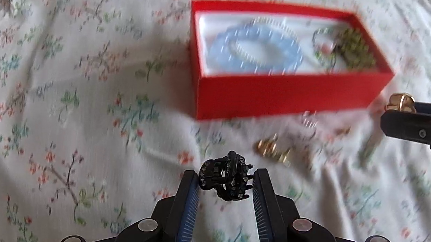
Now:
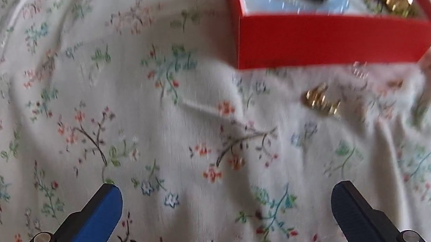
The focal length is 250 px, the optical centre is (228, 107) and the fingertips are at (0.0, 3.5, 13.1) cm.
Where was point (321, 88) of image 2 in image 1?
[271, 139]
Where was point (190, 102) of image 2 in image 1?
[153, 150]
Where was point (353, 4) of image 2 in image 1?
[306, 60]
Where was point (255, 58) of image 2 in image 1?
[213, 111]
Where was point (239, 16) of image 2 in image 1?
[199, 76]
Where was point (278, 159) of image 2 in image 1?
[232, 203]
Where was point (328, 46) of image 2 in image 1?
[280, 100]
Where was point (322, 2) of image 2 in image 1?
[277, 58]
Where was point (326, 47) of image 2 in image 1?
[278, 101]
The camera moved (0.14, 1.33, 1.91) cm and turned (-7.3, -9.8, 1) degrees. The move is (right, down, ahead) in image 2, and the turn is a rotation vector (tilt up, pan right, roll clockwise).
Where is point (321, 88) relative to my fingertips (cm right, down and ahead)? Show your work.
Match in image 1: (271, 139)
Lens distortion: too large to triangulate
Depth by eye ≈ 17.9 cm
Right of the camera ≈ 7.0 cm
Down from the camera ≈ -1.5 cm
From the fingertips = (right, down, depth) − fingertips = (7.0, -1.5, 17.9) − (0.0, 3.5, 13.1) = (7.0, -5.0, 4.8) cm
Between the fingers? no
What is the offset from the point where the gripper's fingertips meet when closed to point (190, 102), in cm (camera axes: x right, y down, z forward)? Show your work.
Match in image 1: (153, 150)
Lens distortion: too large to triangulate
Depth by eye ≈ 17.2 cm
Right of the camera = (x − centre x) × depth / focal length = (190 − 228) × 17.2 / 250 = -2.6 cm
Down from the camera = (y − centre y) × depth / focal length = (102 − 107) × 17.2 / 250 = -0.3 cm
From the fingertips = (right, down, depth) − fingertips = (-2.6, -0.3, 17.2) − (0.0, 3.5, 13.1) = (-2.6, -3.8, 4.1) cm
Between the fingers? no
